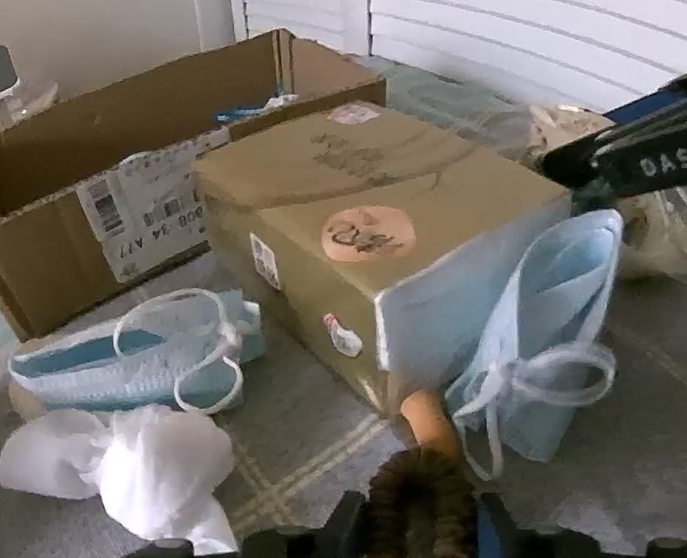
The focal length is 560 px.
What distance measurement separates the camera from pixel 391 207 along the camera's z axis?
0.18 metres

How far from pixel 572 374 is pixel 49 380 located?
0.536ft

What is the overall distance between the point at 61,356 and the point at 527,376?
14.7 centimetres

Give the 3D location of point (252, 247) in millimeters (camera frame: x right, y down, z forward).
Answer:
(-36, -13, 217)

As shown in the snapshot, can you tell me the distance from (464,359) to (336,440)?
5.4cm

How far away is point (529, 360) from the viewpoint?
0.494 feet

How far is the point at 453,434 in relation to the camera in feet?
0.57

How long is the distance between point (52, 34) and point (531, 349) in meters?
0.94

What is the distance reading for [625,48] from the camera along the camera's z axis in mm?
322

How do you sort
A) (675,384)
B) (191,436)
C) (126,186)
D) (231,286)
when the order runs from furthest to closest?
(231,286), (126,186), (675,384), (191,436)

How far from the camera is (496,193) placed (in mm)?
191

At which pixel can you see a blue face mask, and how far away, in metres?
(542, 335), 0.160 metres

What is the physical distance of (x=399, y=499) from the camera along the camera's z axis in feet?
0.46

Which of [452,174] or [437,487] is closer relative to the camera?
[437,487]

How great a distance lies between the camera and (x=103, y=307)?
0.26 metres

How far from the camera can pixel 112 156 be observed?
34.8 centimetres

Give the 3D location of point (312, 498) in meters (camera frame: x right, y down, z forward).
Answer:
(-0.011, 0.070, 0.171)

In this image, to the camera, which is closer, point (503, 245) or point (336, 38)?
point (503, 245)
